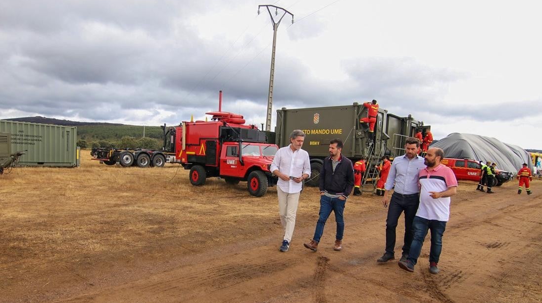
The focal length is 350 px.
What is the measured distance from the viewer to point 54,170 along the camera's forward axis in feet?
59.2

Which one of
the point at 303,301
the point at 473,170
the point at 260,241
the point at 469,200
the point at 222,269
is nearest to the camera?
the point at 303,301

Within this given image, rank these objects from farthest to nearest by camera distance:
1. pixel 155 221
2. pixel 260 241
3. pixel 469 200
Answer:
1. pixel 469 200
2. pixel 155 221
3. pixel 260 241

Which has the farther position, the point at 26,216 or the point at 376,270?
the point at 26,216

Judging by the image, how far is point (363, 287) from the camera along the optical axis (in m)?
3.85

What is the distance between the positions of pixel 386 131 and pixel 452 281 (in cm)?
1075

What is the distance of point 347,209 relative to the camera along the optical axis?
9.18 m

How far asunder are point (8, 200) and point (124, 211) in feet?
10.9

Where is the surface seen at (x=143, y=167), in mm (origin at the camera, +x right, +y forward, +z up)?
(-8250, 22894, -1046)

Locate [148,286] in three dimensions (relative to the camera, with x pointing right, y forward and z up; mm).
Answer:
(-1290, 3715, -1423)

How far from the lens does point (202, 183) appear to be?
41.8 feet

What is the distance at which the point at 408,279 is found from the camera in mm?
4150

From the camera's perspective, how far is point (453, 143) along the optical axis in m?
29.0

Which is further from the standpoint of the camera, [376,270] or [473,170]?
[473,170]

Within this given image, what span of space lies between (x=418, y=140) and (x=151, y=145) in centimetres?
4955

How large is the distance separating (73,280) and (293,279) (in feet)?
7.91

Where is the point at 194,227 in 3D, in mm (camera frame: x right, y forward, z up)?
(-1387, 6414, -1384)

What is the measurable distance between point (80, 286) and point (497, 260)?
546cm

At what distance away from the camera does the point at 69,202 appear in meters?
8.68

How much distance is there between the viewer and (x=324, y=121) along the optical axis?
1416cm

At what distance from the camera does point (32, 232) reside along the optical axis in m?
5.65

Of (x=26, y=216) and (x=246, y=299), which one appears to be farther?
(x=26, y=216)

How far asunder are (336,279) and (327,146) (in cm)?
1017
